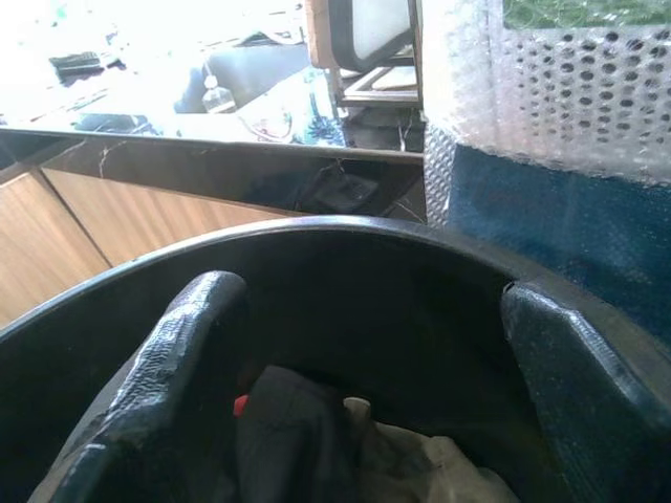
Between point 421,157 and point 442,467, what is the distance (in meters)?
0.279

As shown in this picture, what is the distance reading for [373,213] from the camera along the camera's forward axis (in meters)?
0.484

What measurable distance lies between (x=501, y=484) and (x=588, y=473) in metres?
0.172

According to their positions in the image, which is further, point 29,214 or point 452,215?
point 29,214

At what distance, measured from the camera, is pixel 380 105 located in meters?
0.504

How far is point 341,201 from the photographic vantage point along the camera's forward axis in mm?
509

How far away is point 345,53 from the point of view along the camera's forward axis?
0.388 metres

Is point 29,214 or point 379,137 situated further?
point 29,214

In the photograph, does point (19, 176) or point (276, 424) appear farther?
point (19, 176)

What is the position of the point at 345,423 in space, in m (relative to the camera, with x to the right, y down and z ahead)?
(0.004, 0.096, 0.239)

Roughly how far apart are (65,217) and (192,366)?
1.352 metres

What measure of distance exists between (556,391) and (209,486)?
0.063 m

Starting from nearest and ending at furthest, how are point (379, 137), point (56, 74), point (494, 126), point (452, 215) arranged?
1. point (494, 126)
2. point (452, 215)
3. point (379, 137)
4. point (56, 74)

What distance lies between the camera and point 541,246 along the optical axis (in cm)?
26.5

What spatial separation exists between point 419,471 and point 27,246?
1.249 metres

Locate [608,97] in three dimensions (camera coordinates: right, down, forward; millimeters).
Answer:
(111, -63, 174)

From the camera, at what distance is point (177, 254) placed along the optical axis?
0.629 ft

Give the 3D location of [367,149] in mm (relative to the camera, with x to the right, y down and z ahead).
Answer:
(31, -109, 455)

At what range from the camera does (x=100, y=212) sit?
3.503 feet

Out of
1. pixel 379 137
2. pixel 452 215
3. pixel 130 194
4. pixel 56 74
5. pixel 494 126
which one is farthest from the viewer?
pixel 56 74

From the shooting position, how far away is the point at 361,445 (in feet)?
0.794

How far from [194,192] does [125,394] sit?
74.0 centimetres

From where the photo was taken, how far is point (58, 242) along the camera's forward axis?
118.8cm
